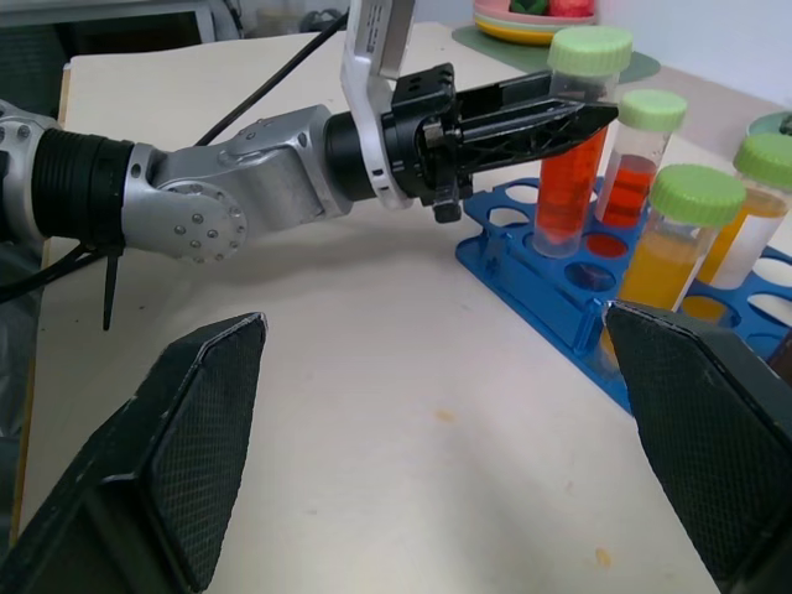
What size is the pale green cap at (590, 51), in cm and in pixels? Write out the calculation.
Real span ≈ 3.6 cm
Opposite edges: (550, 51), (631, 51)
Span in the image = 631 − 550 = 81 px
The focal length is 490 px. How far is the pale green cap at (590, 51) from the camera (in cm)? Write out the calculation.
Depth = focal length × real span / span in the image = 490 × 3.6 / 81 = 21.8 cm
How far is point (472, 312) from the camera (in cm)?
31.6
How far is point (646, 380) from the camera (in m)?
0.086
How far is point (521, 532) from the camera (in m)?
0.210
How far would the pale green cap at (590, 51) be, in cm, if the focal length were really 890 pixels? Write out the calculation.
Depth = focal length × real span / span in the image = 890 × 3.6 / 81 = 39.6 cm
